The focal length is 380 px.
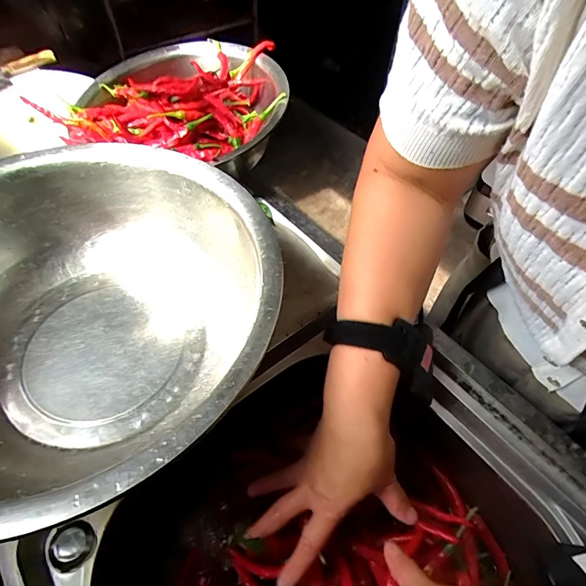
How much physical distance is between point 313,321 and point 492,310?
20.2cm

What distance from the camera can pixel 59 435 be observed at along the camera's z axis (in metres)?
0.334

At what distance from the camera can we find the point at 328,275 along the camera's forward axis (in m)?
0.462

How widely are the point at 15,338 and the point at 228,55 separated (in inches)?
18.26

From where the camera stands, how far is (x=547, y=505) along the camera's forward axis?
0.331 meters

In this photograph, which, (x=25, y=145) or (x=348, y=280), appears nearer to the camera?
(x=348, y=280)

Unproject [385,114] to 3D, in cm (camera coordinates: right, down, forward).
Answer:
(6.6, -12.7, 27.3)

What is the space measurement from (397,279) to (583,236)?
0.119 m

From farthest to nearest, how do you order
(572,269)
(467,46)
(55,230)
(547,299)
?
1. (55,230)
2. (547,299)
3. (572,269)
4. (467,46)

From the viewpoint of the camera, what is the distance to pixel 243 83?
56.3 cm

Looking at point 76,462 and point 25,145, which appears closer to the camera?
point 76,462

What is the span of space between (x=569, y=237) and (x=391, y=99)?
145 mm

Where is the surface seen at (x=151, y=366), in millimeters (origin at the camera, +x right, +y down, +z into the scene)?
(-141, 73, 380)

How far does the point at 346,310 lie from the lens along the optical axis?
317 mm

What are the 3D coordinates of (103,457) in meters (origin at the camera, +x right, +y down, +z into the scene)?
(-0.160, 0.139, 0.323)

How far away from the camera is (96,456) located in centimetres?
32.4

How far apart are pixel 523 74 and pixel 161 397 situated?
1.194 feet

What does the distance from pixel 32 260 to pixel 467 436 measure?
49.4 cm

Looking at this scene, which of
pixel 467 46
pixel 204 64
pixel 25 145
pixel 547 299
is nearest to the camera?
pixel 467 46

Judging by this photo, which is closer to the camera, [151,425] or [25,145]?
[151,425]

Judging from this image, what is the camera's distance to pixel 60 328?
400 mm

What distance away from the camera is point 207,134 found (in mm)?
517

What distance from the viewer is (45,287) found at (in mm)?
427
